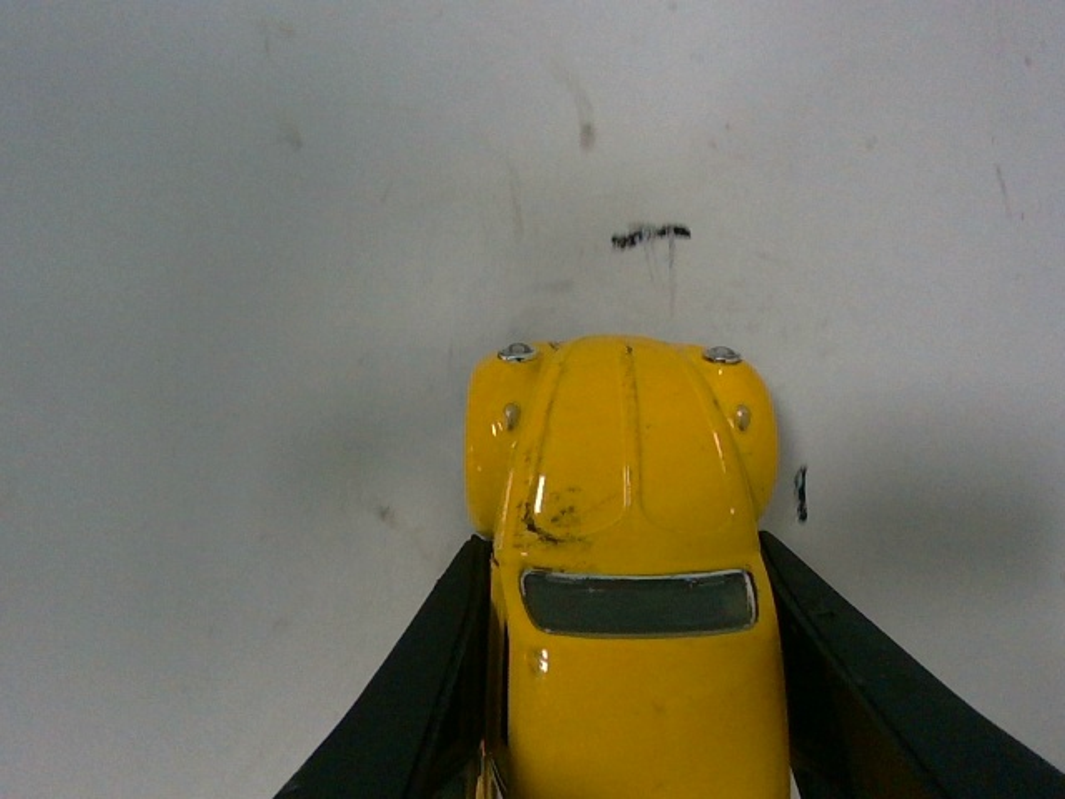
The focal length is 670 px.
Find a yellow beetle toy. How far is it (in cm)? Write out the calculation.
Pixel: (624, 501)
Endpoints: (491, 574), (764, 564)
Size in pixels = √((764 − 491)² + (574 − 564)²) = 273 px
True size ≈ 3.5 cm
Distance from the camera = focal length × true size ÷ size in pixels = 670 × 3.5 ÷ 273 = 8.6 cm
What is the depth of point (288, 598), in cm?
10.6
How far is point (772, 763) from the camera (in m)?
0.07
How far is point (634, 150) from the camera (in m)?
0.12
